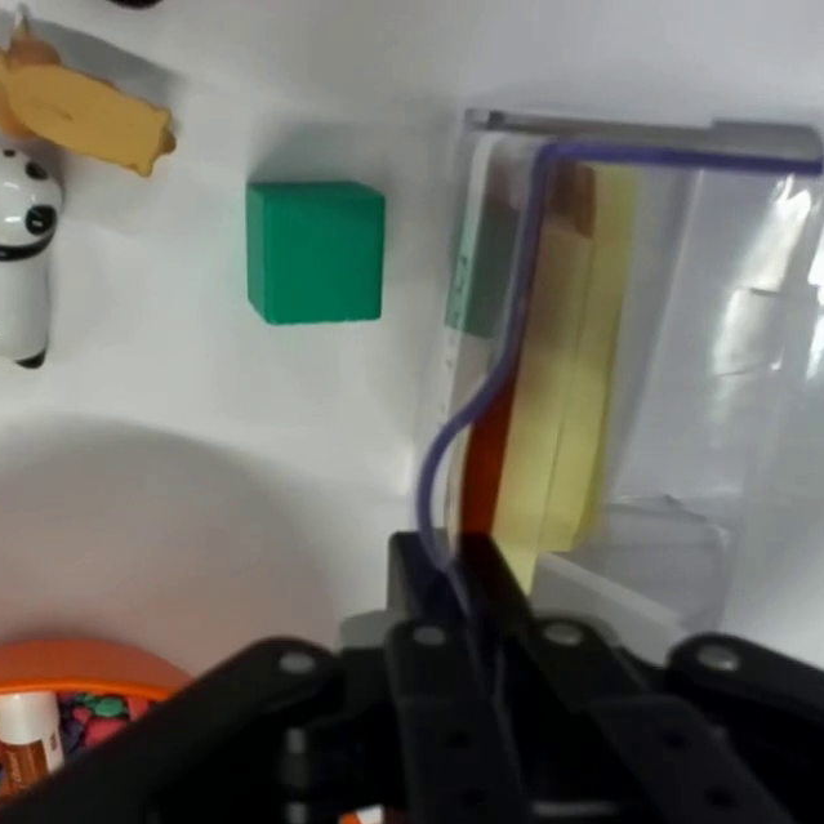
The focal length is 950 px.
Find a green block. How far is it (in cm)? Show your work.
Pixel: (313, 221)
Opposite edges: (315, 183), (317, 321)
Size in the image = sqrt((317 - 315)^2 + (321 - 183)^2) = 138 px
Actual size ≈ 3.3 cm
Distance from the camera = focal length * actual size / size in the image = 950 * 3.3 / 138 = 22.7 cm
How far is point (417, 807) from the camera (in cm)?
8.7
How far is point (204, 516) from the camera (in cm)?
28.4
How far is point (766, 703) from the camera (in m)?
0.11
